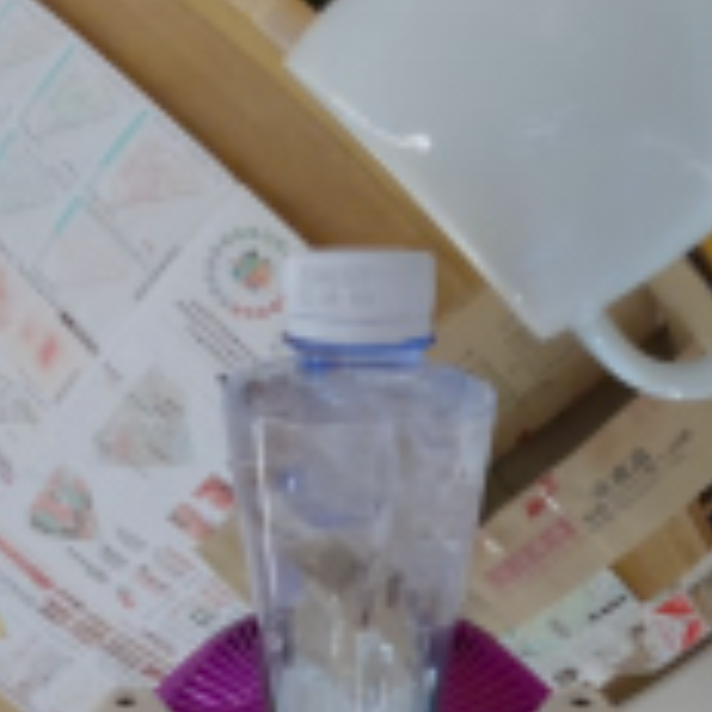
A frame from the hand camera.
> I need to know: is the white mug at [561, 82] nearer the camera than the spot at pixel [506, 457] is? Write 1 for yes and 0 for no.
1
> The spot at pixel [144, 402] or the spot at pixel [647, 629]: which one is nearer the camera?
spot at pixel [647, 629]
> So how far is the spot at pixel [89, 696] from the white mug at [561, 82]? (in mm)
1140
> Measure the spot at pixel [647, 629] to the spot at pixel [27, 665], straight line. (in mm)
1052
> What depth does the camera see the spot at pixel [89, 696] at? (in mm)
788
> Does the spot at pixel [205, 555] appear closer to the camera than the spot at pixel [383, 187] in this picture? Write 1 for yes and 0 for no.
1
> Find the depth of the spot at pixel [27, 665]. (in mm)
769
